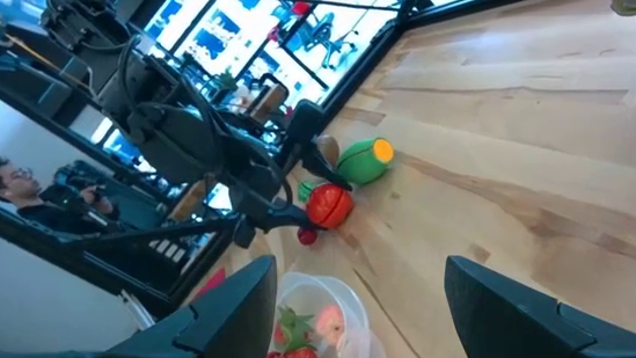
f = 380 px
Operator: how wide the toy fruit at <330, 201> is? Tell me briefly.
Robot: My estimate is 4.9 centimetres.
